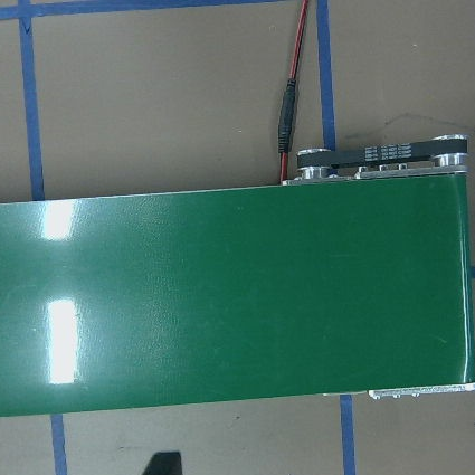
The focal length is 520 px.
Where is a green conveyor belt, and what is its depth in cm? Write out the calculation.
Pixel: (207, 301)
Edges: (197, 191), (208, 401)
Span in the image = √((208 − 197)² + (401 − 191)²) = 210 px
True span ≈ 15.0 cm
Depth = focal length × true span / span in the image = 520 × 15.0 / 210 = 37.1 cm
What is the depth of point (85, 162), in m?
0.425
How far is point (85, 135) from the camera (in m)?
0.424
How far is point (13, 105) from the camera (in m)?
0.421
